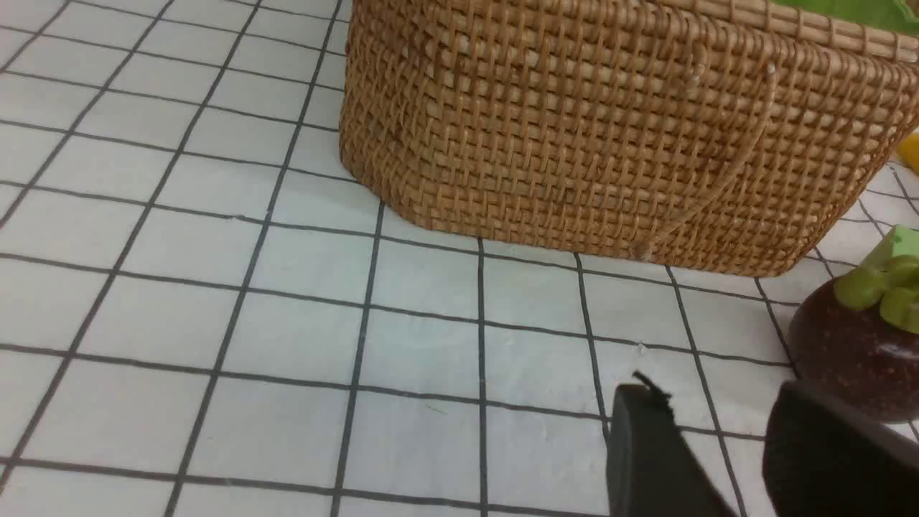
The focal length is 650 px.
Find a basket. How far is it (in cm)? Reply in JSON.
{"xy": [668, 131], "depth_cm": 26.2}
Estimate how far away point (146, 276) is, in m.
0.254
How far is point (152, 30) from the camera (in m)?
0.381
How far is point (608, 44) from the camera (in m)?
0.240
